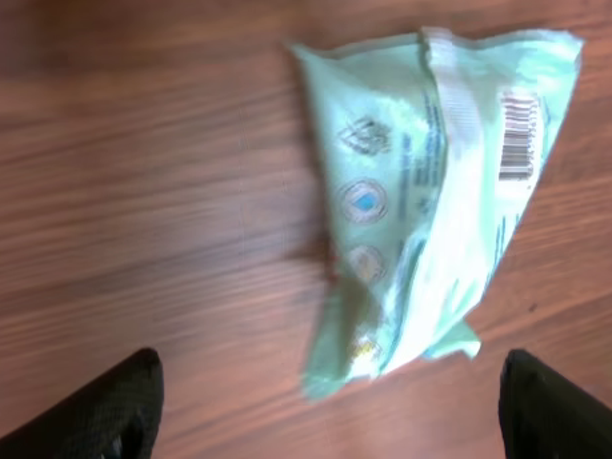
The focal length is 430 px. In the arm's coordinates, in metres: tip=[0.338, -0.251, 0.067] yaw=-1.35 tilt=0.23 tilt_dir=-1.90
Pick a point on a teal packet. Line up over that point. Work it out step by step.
Teal packet: at (438, 106)
Spot straight below the gripper: (283, 205)
Gap right in the image ≈ 0.037 m
Gap up in the image ≈ 0.045 m
Image right, in the arm's axes = (cos(yaw), sin(yaw)) = (cos(-1.35), sin(-1.35)) = (0.219, -0.976)
Image up, in the arm's axes = (-sin(yaw), cos(yaw)) = (0.976, 0.219)
Move = gap right * image right + gap up * image up = 0.037 * (0.219, -0.976) + 0.045 * (0.976, 0.219) = (0.052, -0.026) m
New position = tip + move = (0.338, -0.251) + (0.052, -0.026) = (0.390, -0.277) m
Distance to move = sqrt(0.052^2 + (-0.026)^2) = 0.058 m
Lined up already (within 0.02 m)? 0.058 >= 0.02, so no
